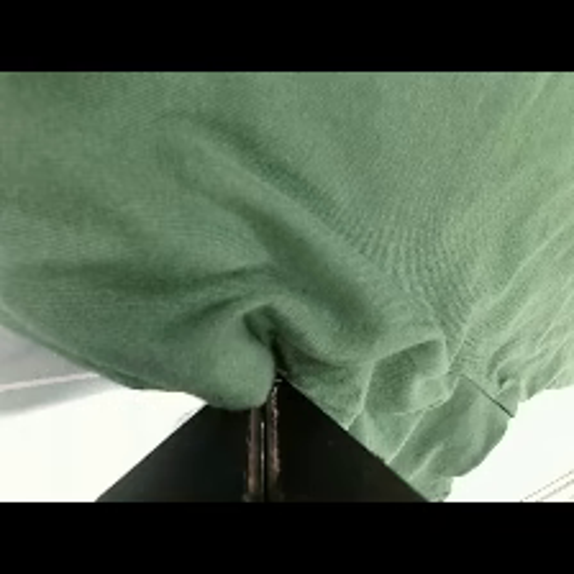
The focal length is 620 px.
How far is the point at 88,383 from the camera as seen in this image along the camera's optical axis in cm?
13.5

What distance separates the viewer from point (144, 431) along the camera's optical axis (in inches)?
6.06

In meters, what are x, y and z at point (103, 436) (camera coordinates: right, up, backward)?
(-0.039, -0.034, -0.147)

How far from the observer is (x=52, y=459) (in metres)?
0.14

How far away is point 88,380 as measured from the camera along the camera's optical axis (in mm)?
134

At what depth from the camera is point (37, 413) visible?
0.433ft

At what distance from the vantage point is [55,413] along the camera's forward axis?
0.14 meters

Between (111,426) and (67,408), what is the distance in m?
0.01

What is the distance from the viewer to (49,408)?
133 mm

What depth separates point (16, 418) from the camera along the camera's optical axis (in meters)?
0.13

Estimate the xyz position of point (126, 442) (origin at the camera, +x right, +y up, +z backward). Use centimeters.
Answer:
(-3.5, -3.6, -15.3)

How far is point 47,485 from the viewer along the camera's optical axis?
14.7 centimetres

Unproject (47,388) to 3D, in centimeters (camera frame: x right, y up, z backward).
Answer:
(-4.6, -1.9, -12.9)
